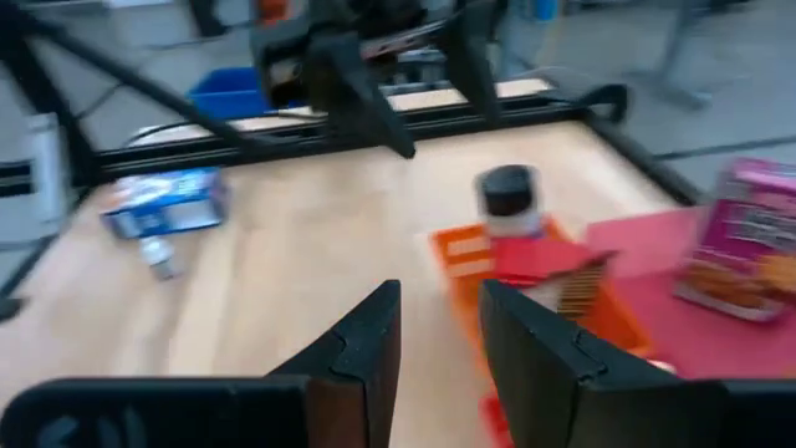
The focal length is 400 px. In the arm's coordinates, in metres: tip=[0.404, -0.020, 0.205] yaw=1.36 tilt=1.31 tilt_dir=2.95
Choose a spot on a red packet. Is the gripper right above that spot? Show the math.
Red packet: at (535, 260)
Where the gripper would land: below the picture
Error right in the picture ≈ 0.076 m
Error up in the picture ≈ 0.137 m
Picture right, in the arm's axes = (cos(yaw), sin(yaw)) = (cos(1.36), sin(1.36)) = (0.209, 0.978)
Picture up, in the arm's axes = (-sin(yaw), cos(yaw)) = (-0.978, 0.209)
Move = error right · picture right + error up · picture up = 0.076 · (0.209, 0.978) + 0.137 · (-0.978, 0.209) = (-0.118, 0.103) m
New position = tip + move = (0.404, -0.020) + (-0.118, 0.103) = (0.286, 0.083) m
Length of the move = √((-0.118)² + 0.103²) = 0.157 m
Lined up (within 0.02 m)? 0.157 ≥ 0.02, so no
